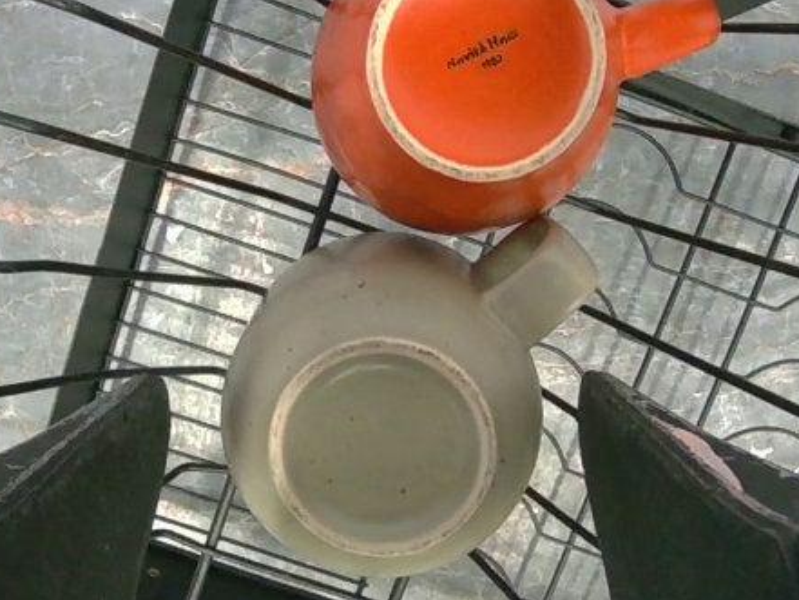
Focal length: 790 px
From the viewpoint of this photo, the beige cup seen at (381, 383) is 0.13 m away.
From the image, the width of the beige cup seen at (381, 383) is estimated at 0.06 m.
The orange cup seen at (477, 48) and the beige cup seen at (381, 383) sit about 0.06 m from each other.
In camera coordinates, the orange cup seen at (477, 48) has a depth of 0.13 m.
